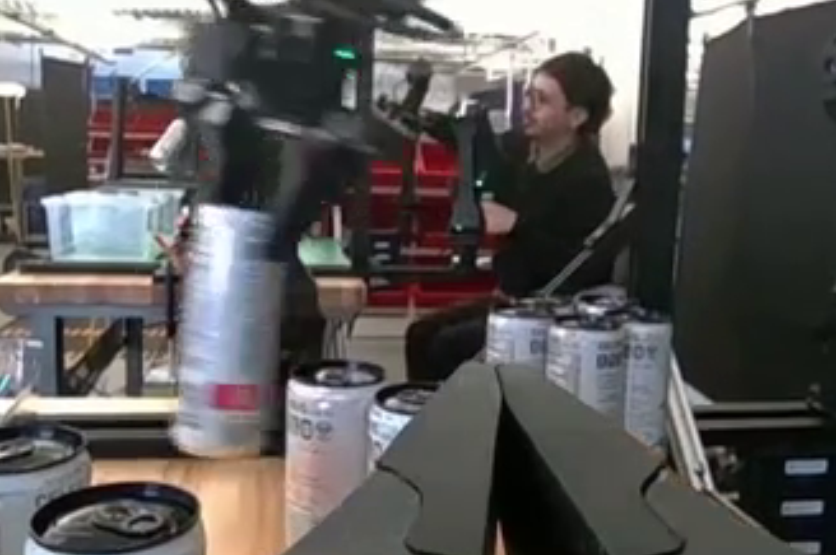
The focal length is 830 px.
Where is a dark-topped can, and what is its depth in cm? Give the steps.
Position in the image: (126, 523)
Endpoints: (31, 524), (200, 524)
Apparent size = 200 - 31 = 169 px
Physical size ≈ 5.6 cm
Distance from the camera = focal length × physical size / apparent size = 830 × 5.6 / 169 = 27.5 cm
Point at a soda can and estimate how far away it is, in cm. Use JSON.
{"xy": [19, 464], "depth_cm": 32.2}
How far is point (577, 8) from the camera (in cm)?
474.1
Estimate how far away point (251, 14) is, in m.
0.497
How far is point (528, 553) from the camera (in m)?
0.087
